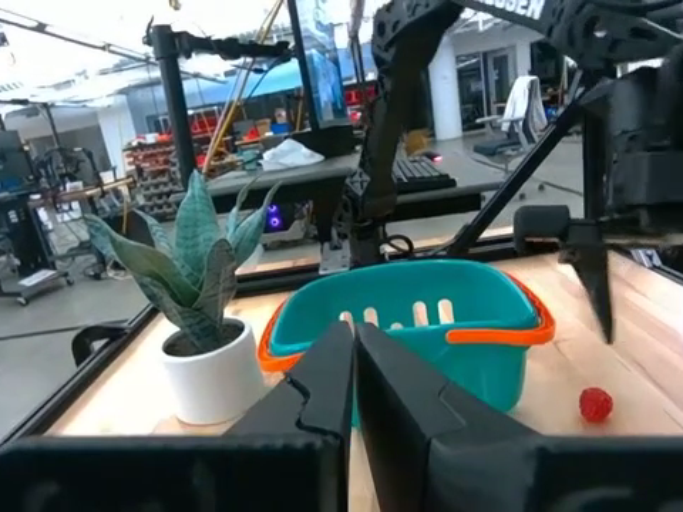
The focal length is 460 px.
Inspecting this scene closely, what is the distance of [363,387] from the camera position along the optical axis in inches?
3.51

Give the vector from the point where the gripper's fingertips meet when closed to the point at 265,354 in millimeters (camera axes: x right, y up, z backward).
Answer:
(-64, -59, -256)

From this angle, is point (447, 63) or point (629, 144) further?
point (447, 63)

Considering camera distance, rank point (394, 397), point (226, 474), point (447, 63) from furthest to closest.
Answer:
point (447, 63)
point (394, 397)
point (226, 474)

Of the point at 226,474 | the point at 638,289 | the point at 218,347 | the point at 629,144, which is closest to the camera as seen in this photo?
the point at 226,474

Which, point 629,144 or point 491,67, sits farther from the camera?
point 491,67

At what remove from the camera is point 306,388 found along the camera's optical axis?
0.071m

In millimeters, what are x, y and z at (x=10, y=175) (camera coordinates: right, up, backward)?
(-2875, 699, -3783)

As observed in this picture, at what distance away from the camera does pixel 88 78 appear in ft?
14.263

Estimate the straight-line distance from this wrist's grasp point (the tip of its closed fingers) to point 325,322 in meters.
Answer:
0.414

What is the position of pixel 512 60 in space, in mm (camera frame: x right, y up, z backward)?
(1544, 1774, -4289)

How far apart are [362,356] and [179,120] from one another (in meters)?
1.054

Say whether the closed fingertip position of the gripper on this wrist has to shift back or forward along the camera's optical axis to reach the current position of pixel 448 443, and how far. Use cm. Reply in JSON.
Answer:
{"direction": "back", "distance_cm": 5.4}

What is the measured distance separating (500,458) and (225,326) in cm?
47.2

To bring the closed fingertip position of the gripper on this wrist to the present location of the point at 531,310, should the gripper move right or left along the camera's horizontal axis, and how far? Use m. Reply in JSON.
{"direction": "right", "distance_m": 0.146}

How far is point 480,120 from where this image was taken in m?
4.357

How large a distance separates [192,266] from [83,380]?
0.241 m

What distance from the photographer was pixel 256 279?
858 millimetres

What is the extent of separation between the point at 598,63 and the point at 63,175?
469.6 cm

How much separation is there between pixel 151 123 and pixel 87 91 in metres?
0.655

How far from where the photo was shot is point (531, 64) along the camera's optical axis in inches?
169.26

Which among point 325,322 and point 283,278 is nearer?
point 325,322

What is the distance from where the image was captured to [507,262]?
77.6 centimetres

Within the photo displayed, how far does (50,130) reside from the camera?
4.360 meters

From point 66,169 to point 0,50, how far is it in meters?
1.149

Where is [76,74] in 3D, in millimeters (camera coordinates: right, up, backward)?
(-2583, 1765, -4293)

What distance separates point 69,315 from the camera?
310.4cm
